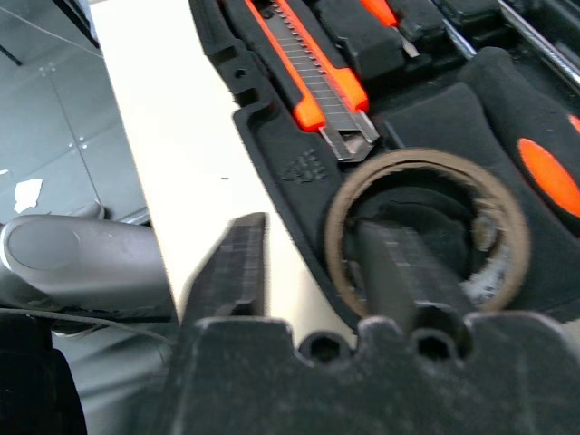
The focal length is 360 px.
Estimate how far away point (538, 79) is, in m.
0.140
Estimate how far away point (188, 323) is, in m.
0.070
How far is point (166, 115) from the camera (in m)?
0.178
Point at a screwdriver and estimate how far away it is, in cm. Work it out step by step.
Pixel: (536, 130)
Opposite edges: (498, 137), (549, 98)
Size in pixels = √((549 - 498)² + (137 - 98)²) = 64 px
Physical size ≈ 2.1 cm
Depth = focal length · physical size / size in pixels = 360 · 2.1 / 64 = 11.8 cm
